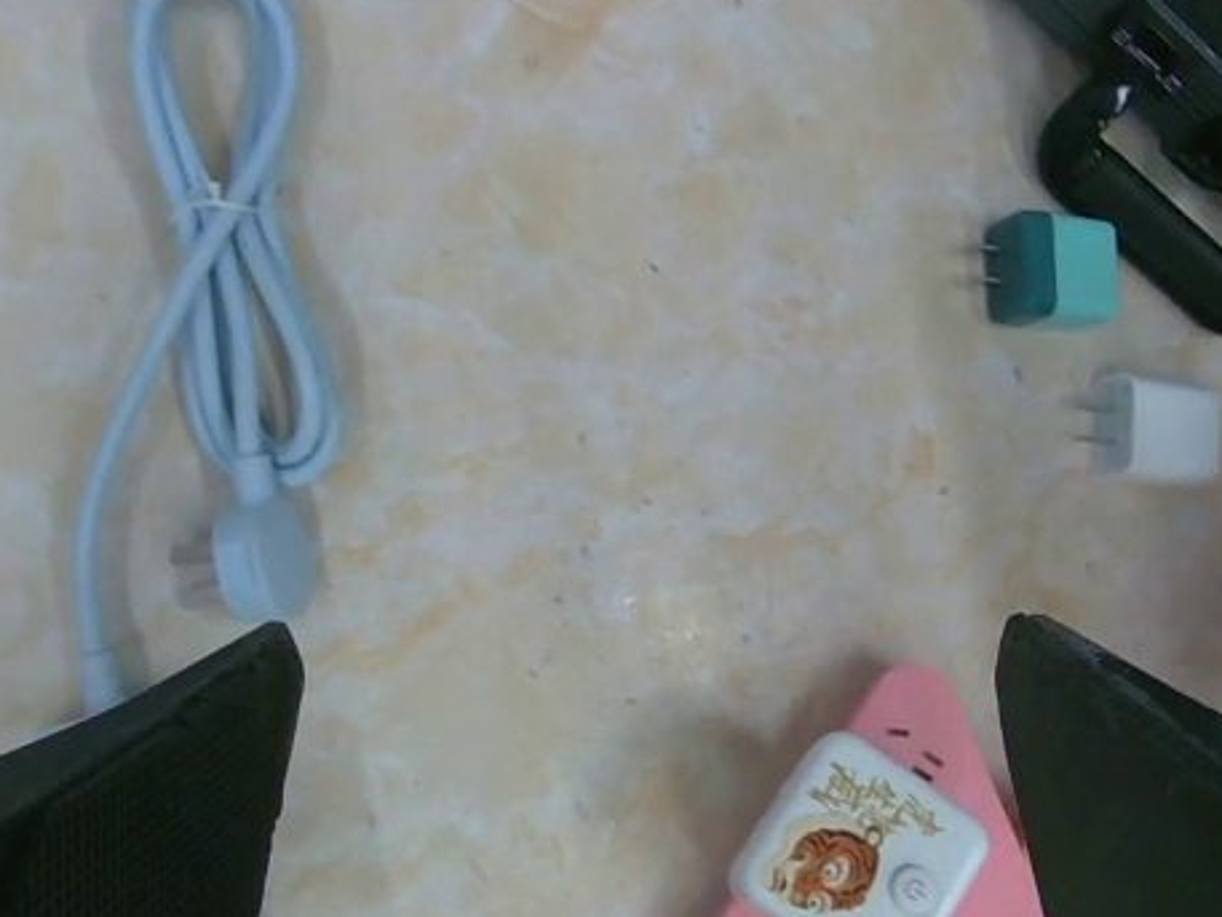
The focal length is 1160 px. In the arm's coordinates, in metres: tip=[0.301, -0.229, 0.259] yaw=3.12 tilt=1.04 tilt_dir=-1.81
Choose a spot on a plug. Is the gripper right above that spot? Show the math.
Plug: pixel (247, 573)
Going straight down, the gripper lands at: (403, 648)
Offset right in the picture ≈ -0.049 m
Offset up in the picture ≈ 0.021 m
Picture right, in the arm's axes = (cos(yaw), sin(yaw)) = (cos(3.12), sin(3.12)) = (-1.000, 0.022)
Picture up, in the arm's axes = (-sin(yaw), cos(yaw)) = (-0.022, -1.000)
Move = offset right * picture right + offset up * picture up = -0.049 * (-1.000, 0.022) + 0.021 * (-0.022, -1.000) = (0.049, -0.022) m
New position = tip + move = (0.301, -0.229) + (0.049, -0.022) = (0.350, -0.251) m
Distance to move = sqrt(0.049^2 + (-0.022)^2) = 0.054 m
Lined up (within 0.02 m)? 0.054 >= 0.02, so no
